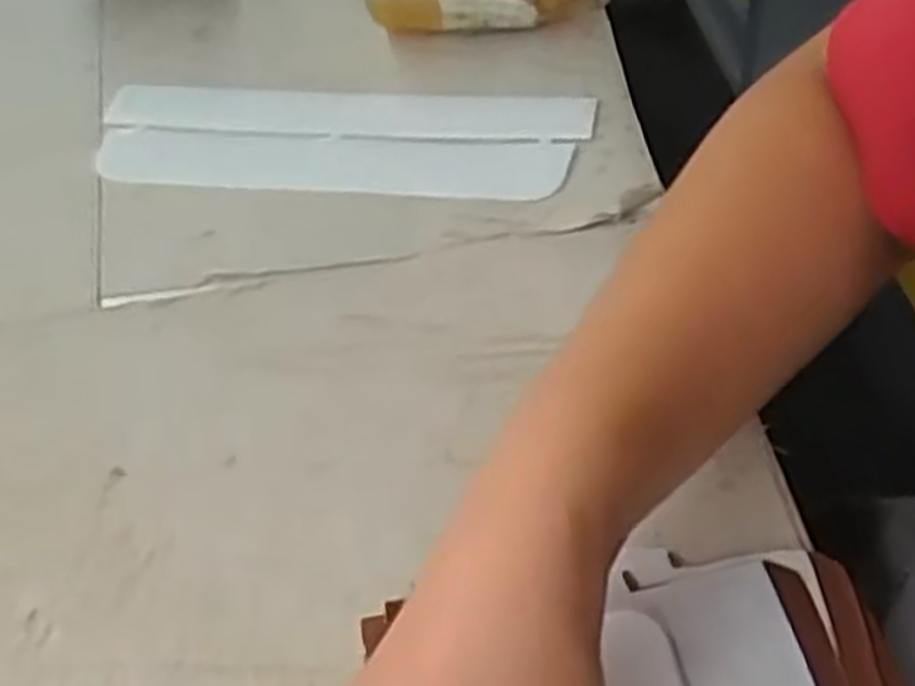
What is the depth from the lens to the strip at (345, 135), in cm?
48.8
